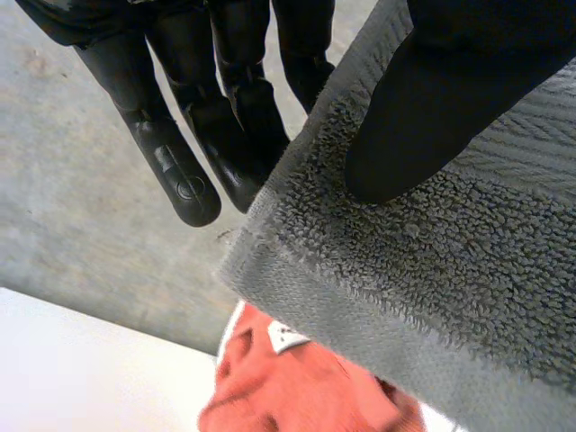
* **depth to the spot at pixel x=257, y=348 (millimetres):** 330
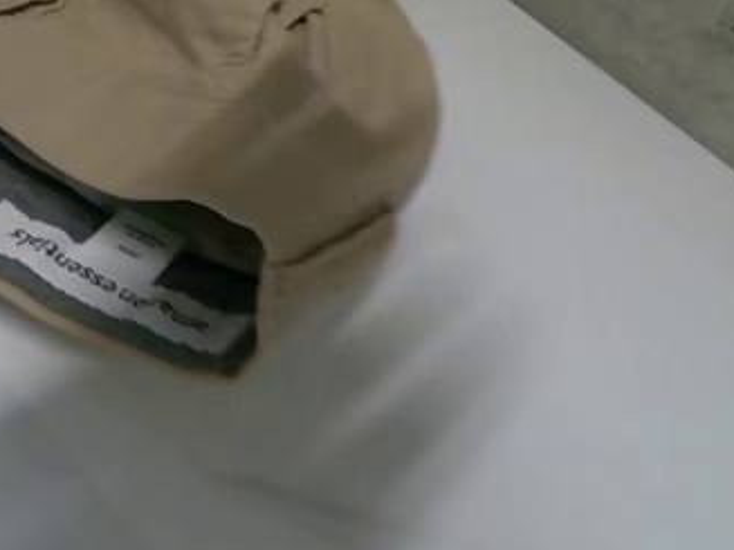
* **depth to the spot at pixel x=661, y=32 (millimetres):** 620
